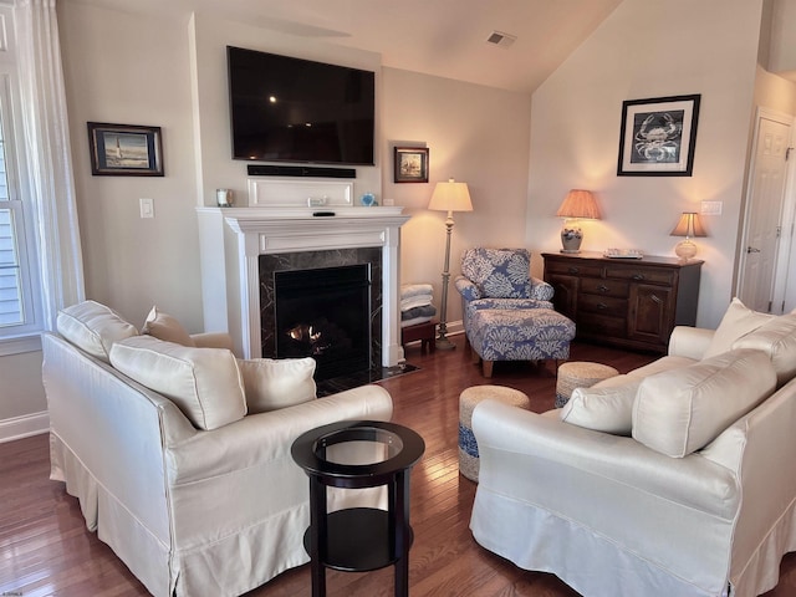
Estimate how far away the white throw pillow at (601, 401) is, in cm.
190.5
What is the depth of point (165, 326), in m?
2.436
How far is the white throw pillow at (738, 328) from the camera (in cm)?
255.9
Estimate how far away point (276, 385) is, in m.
2.094
